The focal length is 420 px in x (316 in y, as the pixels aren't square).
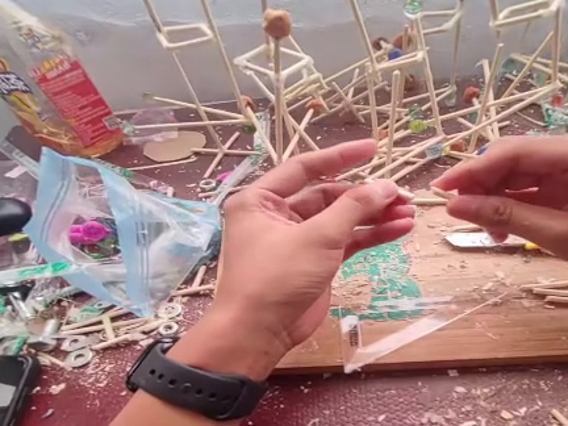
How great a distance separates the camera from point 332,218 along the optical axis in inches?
7.96

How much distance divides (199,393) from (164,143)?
42.8cm

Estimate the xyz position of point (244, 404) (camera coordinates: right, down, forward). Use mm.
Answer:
(-21, 117, 175)

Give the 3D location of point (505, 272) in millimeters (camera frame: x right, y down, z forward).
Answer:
(152, 50, 271)

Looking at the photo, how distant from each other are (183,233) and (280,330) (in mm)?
177

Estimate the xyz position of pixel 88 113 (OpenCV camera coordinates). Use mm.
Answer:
(-190, -117, 507)

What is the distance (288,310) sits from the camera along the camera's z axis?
188mm

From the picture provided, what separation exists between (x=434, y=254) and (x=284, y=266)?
154 mm

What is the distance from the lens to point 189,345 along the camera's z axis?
180 mm

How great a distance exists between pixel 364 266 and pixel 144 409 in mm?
189

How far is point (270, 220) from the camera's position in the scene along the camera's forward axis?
8.56 inches

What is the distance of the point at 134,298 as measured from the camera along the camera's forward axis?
30.0cm

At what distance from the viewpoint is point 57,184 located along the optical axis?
13.98 inches

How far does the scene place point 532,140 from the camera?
0.199m

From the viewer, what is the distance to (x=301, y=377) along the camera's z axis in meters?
0.241

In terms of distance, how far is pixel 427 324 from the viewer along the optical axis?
9.46 inches
